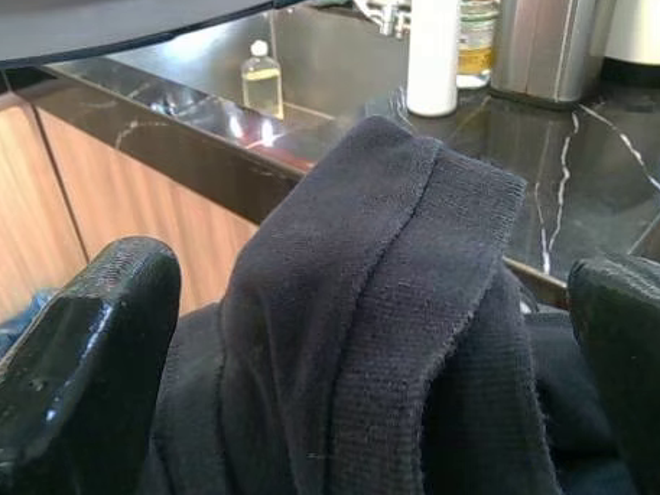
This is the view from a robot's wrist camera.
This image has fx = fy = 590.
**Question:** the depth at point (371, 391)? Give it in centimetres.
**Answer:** Seen from the camera, point (371, 391) lies at a depth of 8.1 centimetres.

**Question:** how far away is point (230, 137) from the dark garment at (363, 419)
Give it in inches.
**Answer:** Going straight from the dark garment at (363, 419) to point (230, 137) covers 22.0 inches.

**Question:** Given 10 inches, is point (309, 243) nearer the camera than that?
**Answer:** Yes

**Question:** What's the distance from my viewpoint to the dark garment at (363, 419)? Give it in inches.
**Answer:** Relative to the camera, the dark garment at (363, 419) sits at a depth of 3.2 inches.

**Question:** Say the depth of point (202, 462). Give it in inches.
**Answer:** Measured from the camera, point (202, 462) is 4.6 inches away.

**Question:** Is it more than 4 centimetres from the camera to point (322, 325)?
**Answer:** Yes

